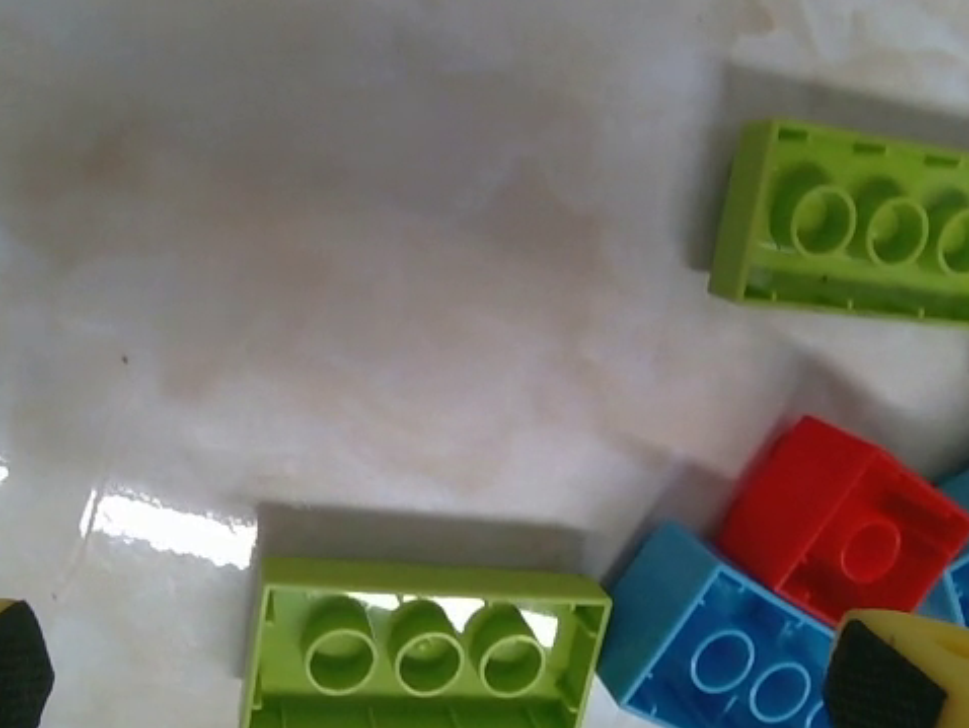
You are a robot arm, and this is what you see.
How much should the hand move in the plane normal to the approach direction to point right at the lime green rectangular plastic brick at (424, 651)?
0.1 in left / 1.6 in down
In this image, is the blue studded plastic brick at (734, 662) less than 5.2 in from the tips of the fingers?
yes
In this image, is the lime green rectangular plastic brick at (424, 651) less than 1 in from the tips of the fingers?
no
